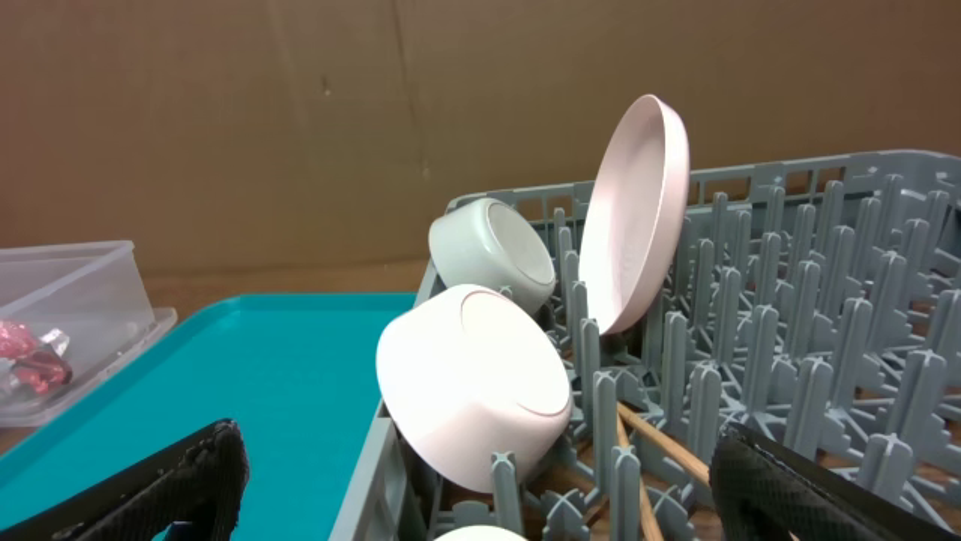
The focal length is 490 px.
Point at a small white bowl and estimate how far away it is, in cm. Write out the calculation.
Location: (472, 374)
Endpoints: (426, 301), (525, 474)
Size in the image = √((525 - 426)² + (474 - 301)²) = 199 px
Actual size ≈ 10.3 cm
Distance from the camera = focal length × actual size / size in the image = 490 × 10.3 / 199 = 25.4 cm
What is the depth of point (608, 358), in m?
0.38
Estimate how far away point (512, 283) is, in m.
0.36
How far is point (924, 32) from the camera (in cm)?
48.3
